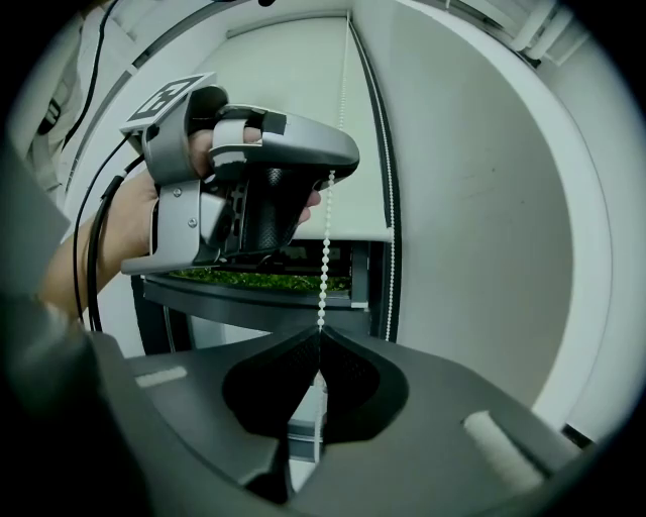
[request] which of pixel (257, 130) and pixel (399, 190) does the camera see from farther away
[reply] Pixel (399, 190)
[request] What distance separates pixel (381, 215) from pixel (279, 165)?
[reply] Approx. 18 cm
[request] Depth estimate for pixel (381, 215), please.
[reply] Approx. 24 cm
